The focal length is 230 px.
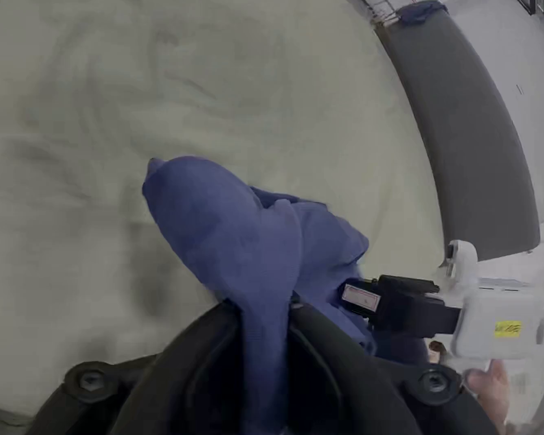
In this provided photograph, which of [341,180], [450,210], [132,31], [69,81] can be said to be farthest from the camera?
[450,210]

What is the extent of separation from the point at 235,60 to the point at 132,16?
0.146 meters

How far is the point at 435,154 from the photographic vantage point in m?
0.961

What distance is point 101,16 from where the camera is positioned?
134 millimetres

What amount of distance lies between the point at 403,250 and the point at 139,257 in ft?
1.923

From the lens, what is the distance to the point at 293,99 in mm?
321

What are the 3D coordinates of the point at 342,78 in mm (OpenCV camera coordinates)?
(173, -324, 466)

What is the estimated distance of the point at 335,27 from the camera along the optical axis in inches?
21.72

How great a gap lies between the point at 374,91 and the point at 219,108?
60.0 cm

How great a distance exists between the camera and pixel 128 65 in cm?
16.2

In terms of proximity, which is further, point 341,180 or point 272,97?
point 341,180

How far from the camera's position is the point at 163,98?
18.8 centimetres

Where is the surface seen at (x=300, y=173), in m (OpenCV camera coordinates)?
(0.039, -0.059, 0.306)

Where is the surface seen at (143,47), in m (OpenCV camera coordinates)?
(-0.135, -0.174, 0.171)

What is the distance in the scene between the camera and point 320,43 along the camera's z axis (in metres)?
0.435

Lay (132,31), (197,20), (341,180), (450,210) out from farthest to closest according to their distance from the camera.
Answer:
1. (450,210)
2. (341,180)
3. (197,20)
4. (132,31)

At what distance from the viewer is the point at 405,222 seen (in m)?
0.573

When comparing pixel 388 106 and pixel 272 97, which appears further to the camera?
pixel 388 106

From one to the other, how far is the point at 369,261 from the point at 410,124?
802mm

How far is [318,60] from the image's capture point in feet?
1.334

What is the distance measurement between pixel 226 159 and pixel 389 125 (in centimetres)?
61.8

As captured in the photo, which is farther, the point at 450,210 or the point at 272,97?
the point at 450,210

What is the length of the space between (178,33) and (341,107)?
0.344m
